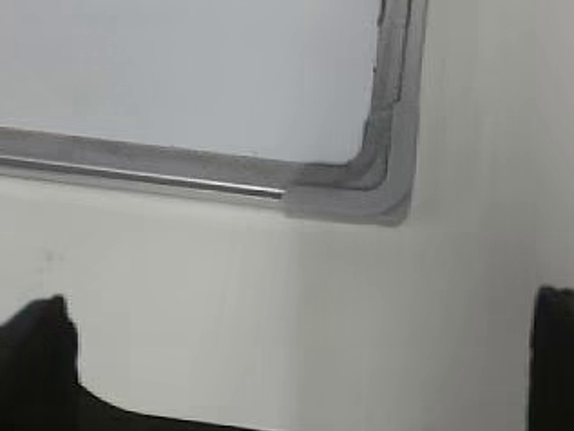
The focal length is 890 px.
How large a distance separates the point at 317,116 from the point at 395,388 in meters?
0.106

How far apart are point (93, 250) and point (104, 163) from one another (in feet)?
0.110

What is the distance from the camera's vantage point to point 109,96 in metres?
0.352

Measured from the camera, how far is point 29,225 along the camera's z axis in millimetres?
347

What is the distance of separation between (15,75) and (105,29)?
40 millimetres

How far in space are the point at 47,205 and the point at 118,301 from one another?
48mm

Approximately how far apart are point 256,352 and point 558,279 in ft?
0.375

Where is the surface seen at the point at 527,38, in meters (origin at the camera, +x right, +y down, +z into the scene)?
(0.097, -0.071, 0.352)

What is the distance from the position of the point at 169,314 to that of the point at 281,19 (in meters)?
0.124

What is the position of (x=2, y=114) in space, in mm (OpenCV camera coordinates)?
(-112, -40, 353)

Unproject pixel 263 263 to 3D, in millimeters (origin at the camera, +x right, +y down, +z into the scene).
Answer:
(-9, 18, 337)

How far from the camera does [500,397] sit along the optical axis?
317 millimetres

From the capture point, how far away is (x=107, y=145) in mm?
345

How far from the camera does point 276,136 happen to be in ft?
1.119

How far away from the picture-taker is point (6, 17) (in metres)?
0.364

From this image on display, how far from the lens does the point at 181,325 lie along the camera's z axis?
33.3 centimetres

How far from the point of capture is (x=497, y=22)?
354 mm

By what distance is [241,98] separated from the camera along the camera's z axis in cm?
34.7
